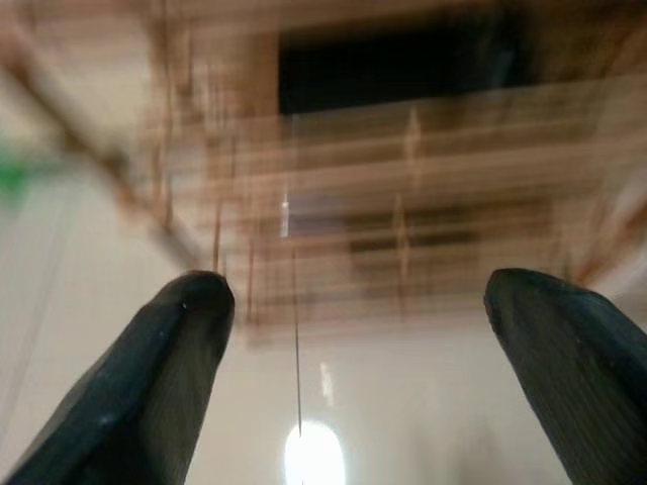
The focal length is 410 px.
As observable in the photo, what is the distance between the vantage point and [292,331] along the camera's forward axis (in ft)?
2.71

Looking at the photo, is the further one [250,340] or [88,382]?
[250,340]

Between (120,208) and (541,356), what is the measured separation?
1.290ft

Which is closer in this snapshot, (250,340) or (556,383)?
(556,383)

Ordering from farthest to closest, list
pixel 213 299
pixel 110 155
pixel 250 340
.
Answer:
pixel 250 340
pixel 110 155
pixel 213 299

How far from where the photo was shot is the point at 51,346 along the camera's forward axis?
83.3 centimetres

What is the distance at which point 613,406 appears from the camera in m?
0.06

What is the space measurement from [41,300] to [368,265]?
713 millimetres

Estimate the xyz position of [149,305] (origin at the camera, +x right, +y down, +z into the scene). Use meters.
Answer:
(-0.034, 0.012, 0.077)

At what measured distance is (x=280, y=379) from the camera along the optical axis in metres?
0.78

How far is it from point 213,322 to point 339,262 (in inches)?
27.27

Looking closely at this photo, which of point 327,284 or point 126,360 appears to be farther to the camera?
point 327,284

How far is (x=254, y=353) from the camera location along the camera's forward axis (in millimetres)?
810

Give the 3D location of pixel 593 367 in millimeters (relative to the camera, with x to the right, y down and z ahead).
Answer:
(42, 20, 64)

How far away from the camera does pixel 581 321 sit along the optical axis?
0.07 meters

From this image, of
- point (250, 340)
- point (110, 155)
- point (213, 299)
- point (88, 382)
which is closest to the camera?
point (88, 382)

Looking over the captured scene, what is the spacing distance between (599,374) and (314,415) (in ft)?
2.45

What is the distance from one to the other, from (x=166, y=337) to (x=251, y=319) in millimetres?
795

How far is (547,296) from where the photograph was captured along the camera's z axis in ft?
0.26

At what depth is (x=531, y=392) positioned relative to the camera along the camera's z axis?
82 mm

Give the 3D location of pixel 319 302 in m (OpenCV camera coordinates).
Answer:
(-0.015, 0.122, 0.837)

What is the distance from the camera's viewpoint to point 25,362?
32.43 inches
